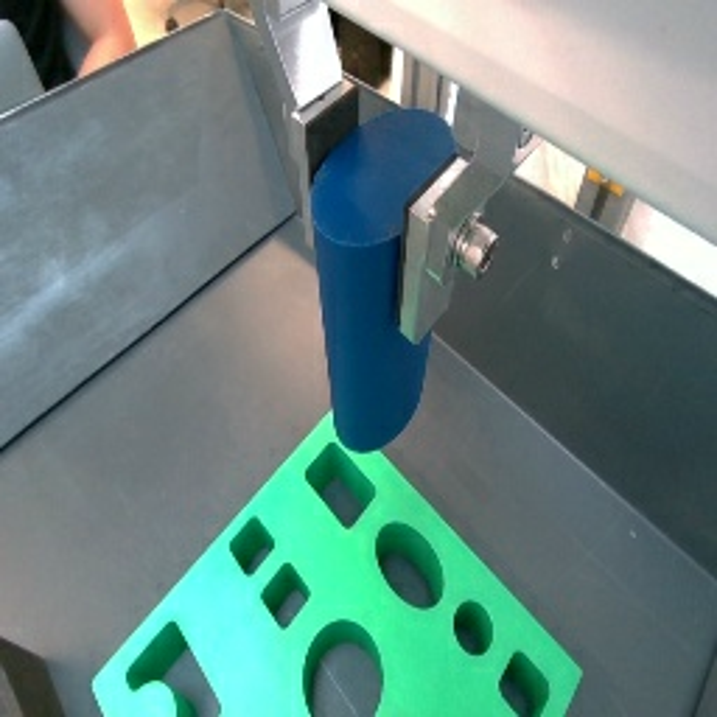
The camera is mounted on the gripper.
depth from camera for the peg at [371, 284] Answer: ~0.126 m
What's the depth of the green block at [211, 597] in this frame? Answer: ~0.313 m
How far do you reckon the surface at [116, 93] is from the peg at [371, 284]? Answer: ~0.440 m
